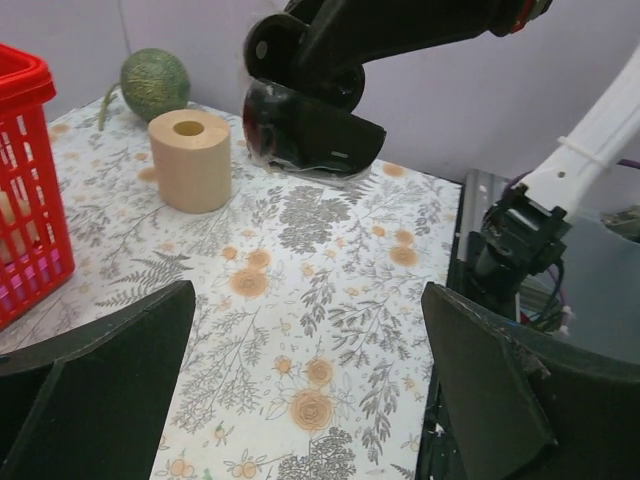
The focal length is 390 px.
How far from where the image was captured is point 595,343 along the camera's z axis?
1.611 ft

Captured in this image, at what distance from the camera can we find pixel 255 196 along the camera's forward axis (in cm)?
60.7

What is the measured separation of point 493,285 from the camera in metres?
0.501

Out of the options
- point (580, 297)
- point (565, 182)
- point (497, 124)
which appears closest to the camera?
point (565, 182)

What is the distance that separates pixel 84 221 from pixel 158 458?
333mm

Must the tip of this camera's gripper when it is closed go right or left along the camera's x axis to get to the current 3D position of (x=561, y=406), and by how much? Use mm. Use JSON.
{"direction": "right", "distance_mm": 45}

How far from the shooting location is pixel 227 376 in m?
0.396

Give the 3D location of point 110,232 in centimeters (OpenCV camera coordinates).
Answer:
(-26.6, -1.5, 51.4)

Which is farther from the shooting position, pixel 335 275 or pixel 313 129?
pixel 335 275

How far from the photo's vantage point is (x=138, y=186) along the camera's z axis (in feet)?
1.928

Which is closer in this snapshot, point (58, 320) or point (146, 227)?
point (58, 320)

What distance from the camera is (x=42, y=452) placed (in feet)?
0.224

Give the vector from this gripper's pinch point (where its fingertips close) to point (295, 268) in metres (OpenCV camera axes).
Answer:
(-0.020, 0.014, 0.364)

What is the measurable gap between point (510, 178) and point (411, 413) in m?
0.523

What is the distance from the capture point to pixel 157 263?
0.488 m

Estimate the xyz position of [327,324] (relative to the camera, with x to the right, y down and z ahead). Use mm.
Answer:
(18, 94, 457)

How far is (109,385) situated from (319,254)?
452 millimetres

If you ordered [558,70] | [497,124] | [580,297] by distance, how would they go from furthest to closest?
[497,124]
[558,70]
[580,297]

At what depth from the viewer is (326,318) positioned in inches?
18.21

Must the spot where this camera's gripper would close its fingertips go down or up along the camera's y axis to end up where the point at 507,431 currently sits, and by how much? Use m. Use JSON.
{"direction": "down", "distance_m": 0.024}

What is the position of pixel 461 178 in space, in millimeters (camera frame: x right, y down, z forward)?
(290, -126, 759)

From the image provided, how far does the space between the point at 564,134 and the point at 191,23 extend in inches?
27.56

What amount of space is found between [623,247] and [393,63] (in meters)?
0.490

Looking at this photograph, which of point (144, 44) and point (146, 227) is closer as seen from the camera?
point (146, 227)

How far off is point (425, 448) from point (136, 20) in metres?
0.888

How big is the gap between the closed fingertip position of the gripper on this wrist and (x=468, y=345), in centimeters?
6.2

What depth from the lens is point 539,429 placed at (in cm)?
7.4
